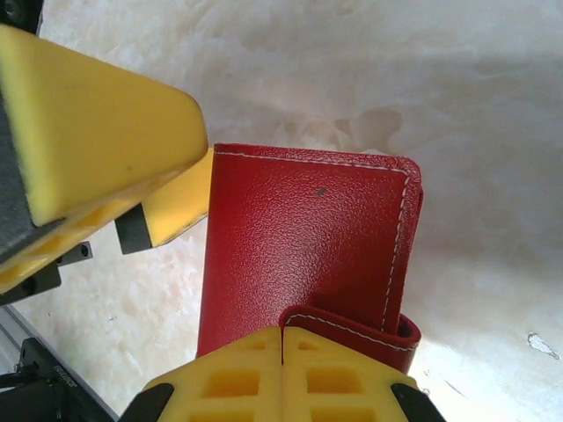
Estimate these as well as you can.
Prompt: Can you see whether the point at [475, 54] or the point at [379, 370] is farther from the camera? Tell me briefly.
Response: Farther: the point at [475, 54]

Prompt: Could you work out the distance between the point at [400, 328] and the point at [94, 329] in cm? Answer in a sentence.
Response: My estimate is 34.1 cm.

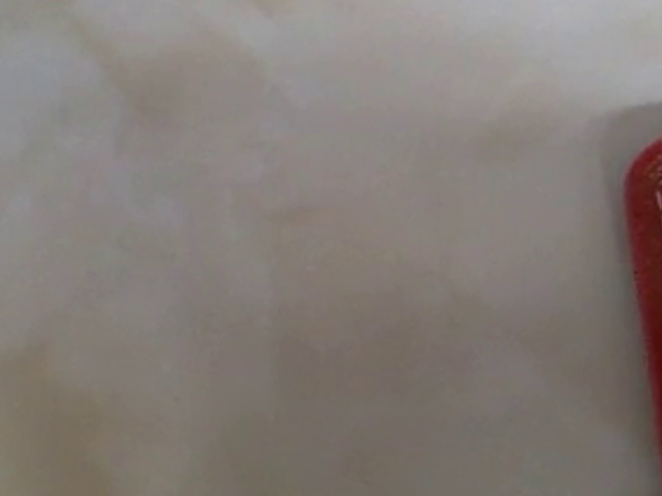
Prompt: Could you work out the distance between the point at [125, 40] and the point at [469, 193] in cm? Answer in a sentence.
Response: My estimate is 4.0 cm.

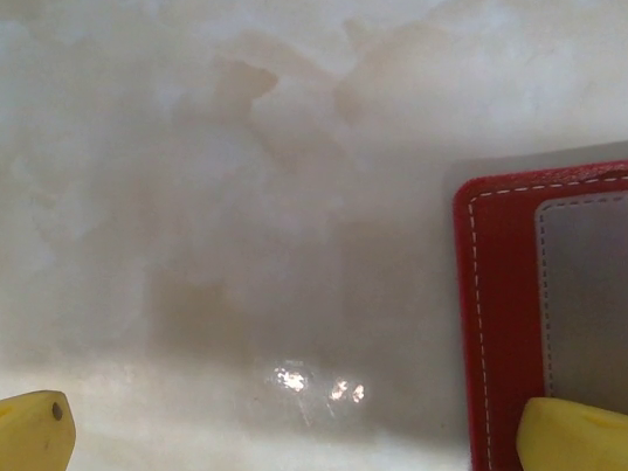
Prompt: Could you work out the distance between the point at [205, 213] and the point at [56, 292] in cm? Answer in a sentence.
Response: My estimate is 4.6 cm.

